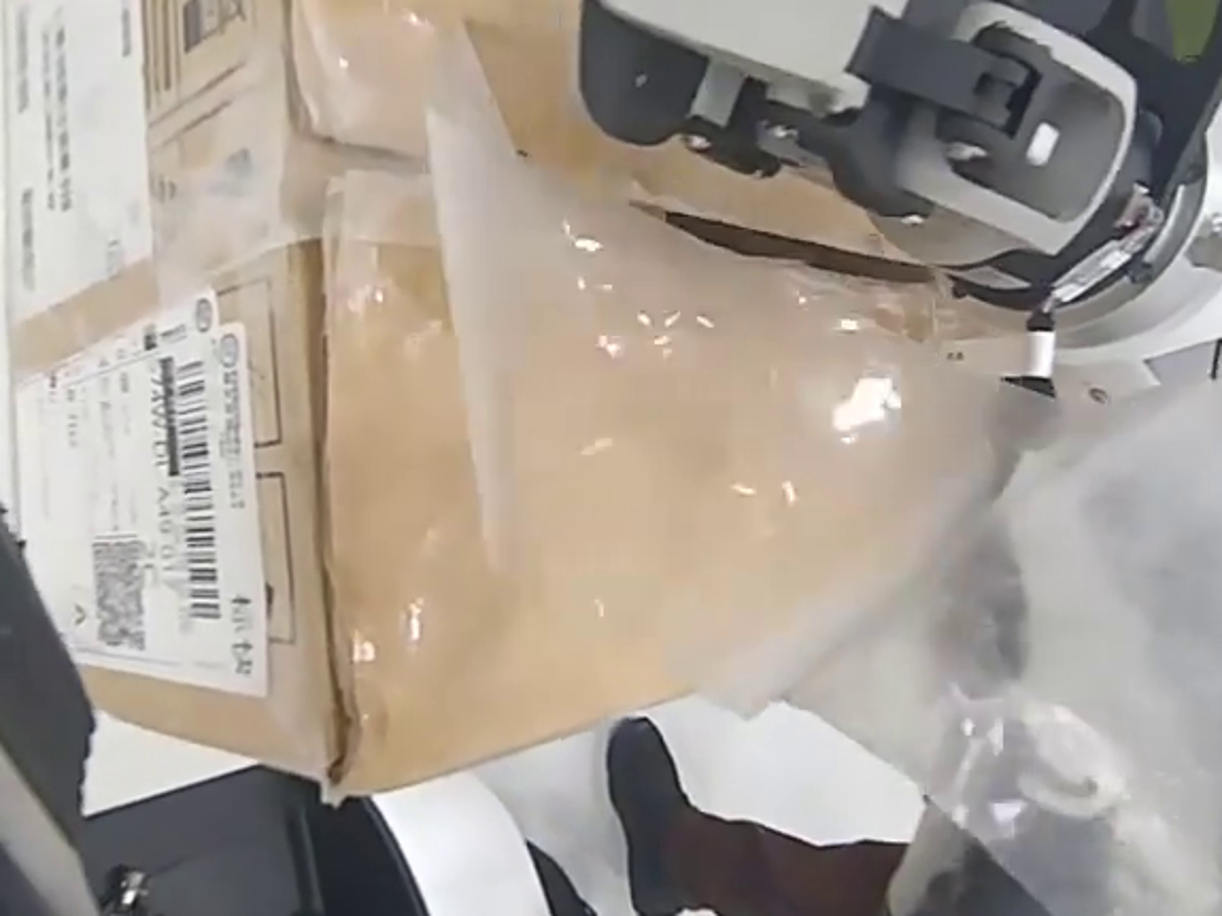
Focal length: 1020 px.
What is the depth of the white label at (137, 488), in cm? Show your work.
Real span: about 8.1 cm
Edges: (126, 334), (151, 673)
Apparent span = sqrt((151 - 126)^2 + (673 - 334)^2) = 340 px
Distance = focal length * real span / apparent span = 1020 * 8.1 / 340 = 24.3 cm
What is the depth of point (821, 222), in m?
0.322
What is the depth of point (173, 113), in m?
0.226
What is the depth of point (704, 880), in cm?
128.7
